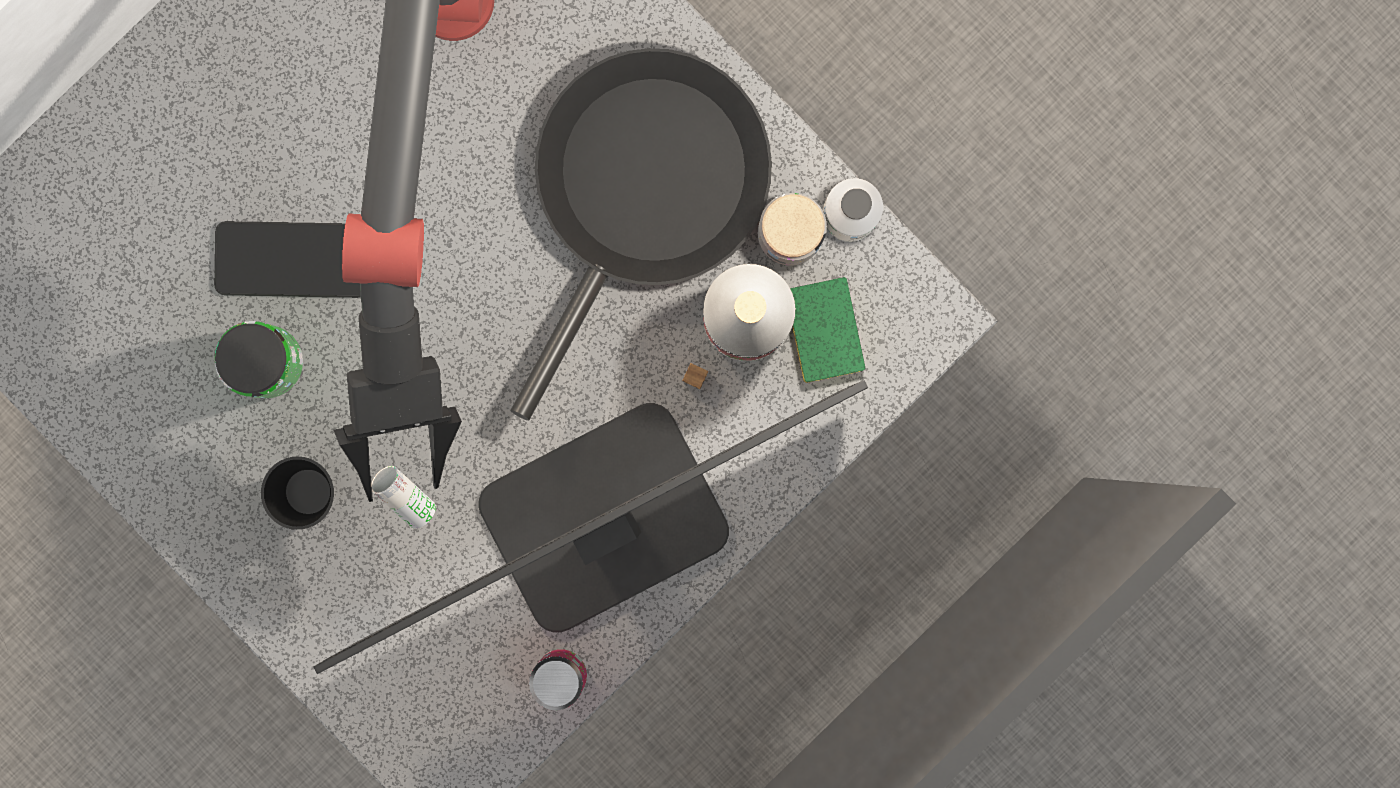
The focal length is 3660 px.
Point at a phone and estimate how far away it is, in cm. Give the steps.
Position in the image: (281, 260)
Edge pixels: (287, 296), (288, 222)
Apparent size = sqrt((288 - 287)^2 + (296 - 222)^2) = 74 px
Physical size: about 7.6 cm
Distance = focal length * physical size / apparent size = 3660 * 7.6 / 74 = 375.9 cm
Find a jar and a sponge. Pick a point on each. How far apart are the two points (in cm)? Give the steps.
Jar: at (792, 229), depth: about 361.0 cm
Sponge: at (826, 330), depth: about 370.0 cm
Offset across the image: about 10.5 cm
Depth offset = 370.0 - 361.0 = 9.0 cm
Distance = sqrt(offset across the image^2 + depth offset^2) = sqrt(10.5^2 + 9.0^2) = 13.8 cm
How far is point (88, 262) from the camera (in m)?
3.740
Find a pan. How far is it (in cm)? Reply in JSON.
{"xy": [646, 180], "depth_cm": 373.7}
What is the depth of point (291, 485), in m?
3.732
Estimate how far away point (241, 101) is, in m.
3.742
